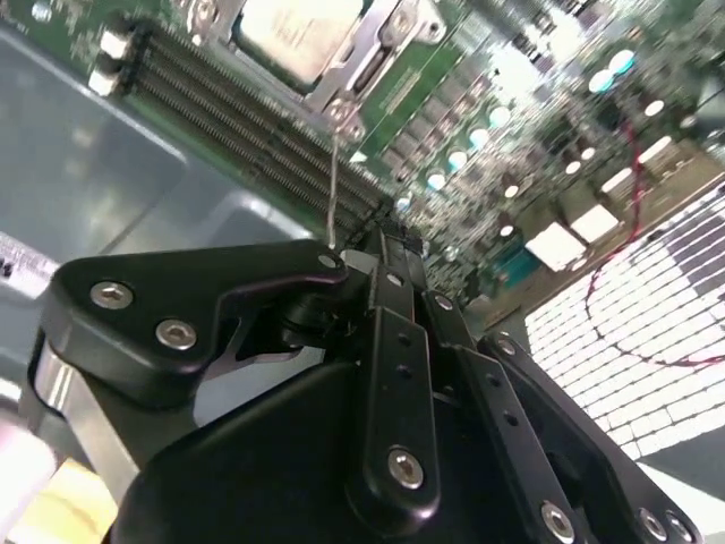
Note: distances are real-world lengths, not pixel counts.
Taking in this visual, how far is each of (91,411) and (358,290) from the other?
0.215ft

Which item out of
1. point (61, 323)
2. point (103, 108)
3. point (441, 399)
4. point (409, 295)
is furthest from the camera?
point (103, 108)

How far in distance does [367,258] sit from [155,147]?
150 mm

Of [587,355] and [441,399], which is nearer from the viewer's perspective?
[441,399]

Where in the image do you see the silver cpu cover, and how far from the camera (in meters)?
[376, 58], 0.190 meters

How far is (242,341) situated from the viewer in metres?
0.098

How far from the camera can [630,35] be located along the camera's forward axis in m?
0.176

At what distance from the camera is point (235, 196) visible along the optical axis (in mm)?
238

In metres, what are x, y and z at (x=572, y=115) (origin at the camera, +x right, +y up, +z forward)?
(0.094, 0.068, 0.197)

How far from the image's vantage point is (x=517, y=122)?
202mm

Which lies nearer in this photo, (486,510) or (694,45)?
(486,510)

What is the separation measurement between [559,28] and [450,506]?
0.556 ft

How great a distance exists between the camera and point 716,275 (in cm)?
15.0

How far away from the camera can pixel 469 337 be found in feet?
0.363

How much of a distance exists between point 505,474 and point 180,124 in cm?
22.0

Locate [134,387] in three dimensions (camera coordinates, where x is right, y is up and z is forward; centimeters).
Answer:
(-3.4, -1.7, 6.6)

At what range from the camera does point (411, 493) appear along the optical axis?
0.194 feet

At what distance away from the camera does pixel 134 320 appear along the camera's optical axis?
0.068m

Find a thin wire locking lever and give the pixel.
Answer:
(334, 170)
